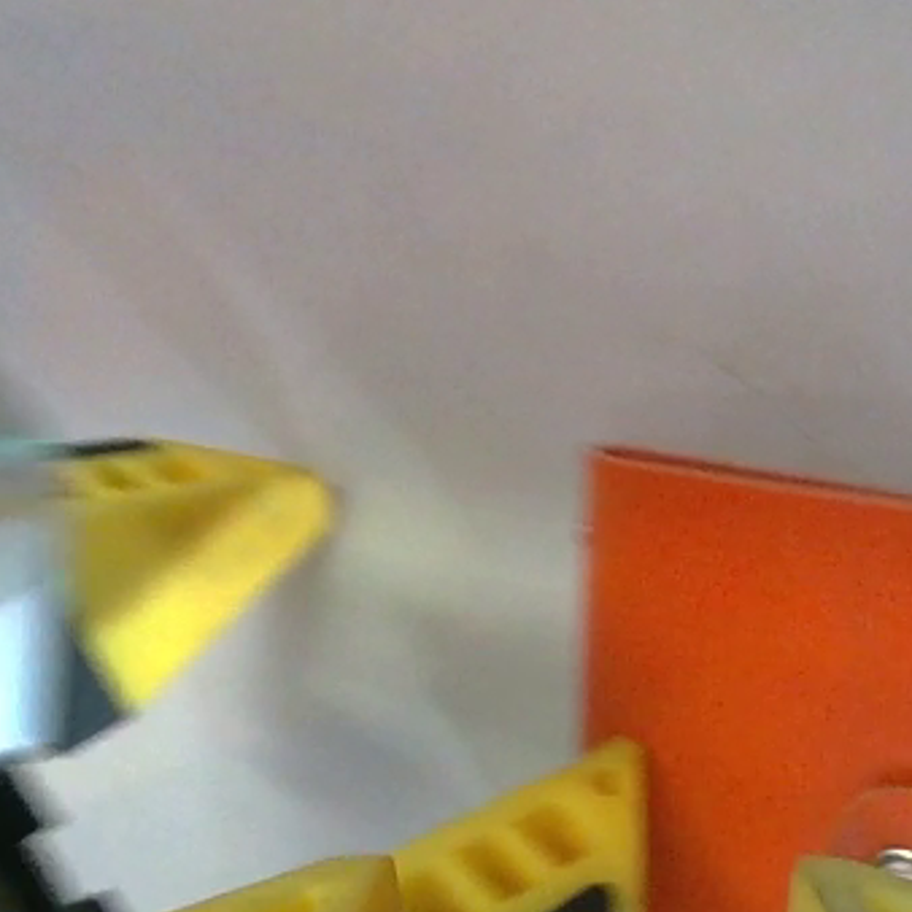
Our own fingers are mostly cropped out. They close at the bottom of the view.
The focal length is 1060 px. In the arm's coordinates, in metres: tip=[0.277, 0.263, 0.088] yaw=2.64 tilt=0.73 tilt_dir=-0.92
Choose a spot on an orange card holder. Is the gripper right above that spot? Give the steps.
Orange card holder: pixel (802, 640)
Where the gripper would land: (895, 705)
Gap right in the image: about -0.014 m
Gap up in the image: about 0.007 m
Image right, in the arm's axes = (cos(yaw), sin(yaw)) = (cos(2.64), sin(2.64)) = (-0.877, 0.481)
Image up, in the arm's axes = (-sin(yaw), cos(yaw)) = (-0.481, -0.877)
Move = gap right * image right + gap up * image up = -0.014 * (-0.877, 0.481) + 0.007 * (-0.481, -0.877) = (0.009, -0.013) m
New position = tip + move = (0.277, 0.263) + (0.009, -0.013) = (0.286, 0.250) m
Distance to move = sqrt(0.009^2 + (-0.013)^2) = 0.016 m
Lined up (within 0.02 m)? 0.016 < 0.02, so yes
